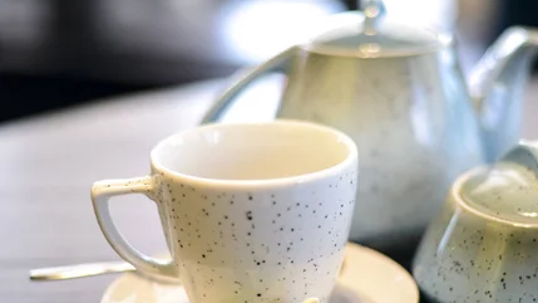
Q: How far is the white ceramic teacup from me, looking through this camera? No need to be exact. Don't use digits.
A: five hundred fifty-four millimetres
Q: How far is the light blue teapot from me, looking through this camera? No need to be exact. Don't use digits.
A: six hundred seventy-one millimetres
